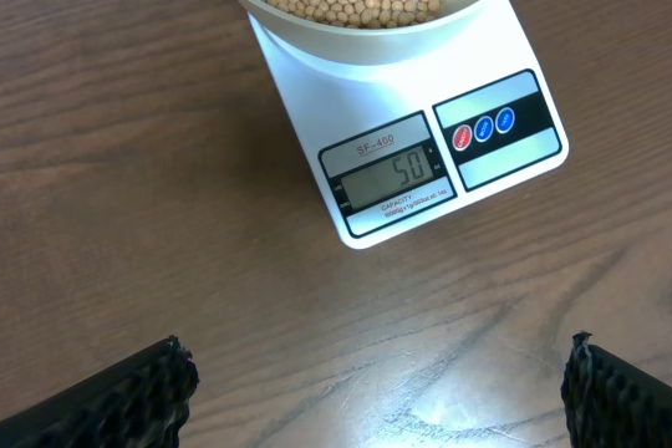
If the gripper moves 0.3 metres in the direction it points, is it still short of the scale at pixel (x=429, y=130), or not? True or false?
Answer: false
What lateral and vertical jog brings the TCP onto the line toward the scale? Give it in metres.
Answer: 0.029 metres to the right and 0.018 metres up
